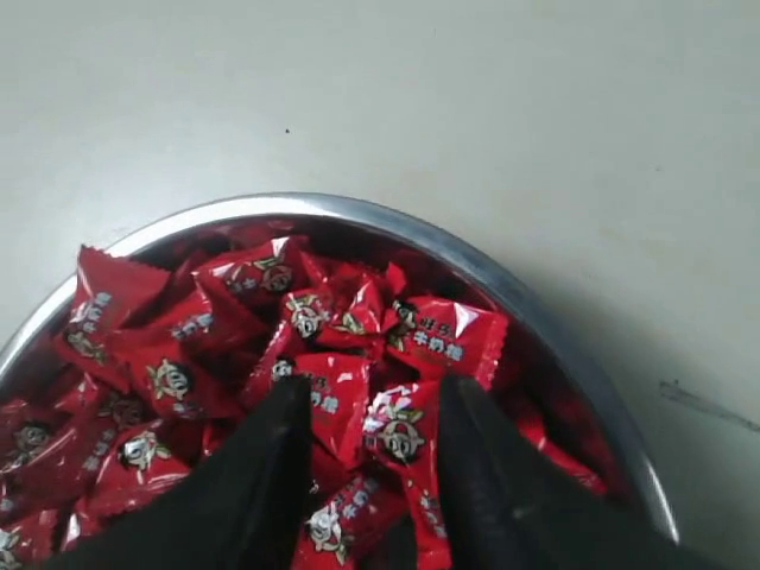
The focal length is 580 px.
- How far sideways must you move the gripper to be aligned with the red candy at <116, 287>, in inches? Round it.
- left: 3 inches
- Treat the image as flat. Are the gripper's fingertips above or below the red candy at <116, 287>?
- below
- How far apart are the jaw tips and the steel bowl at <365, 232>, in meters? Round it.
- around 0.07 meters
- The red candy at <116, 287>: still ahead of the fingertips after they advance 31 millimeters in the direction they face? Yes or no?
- yes
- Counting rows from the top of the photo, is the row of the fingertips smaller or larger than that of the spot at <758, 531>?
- smaller
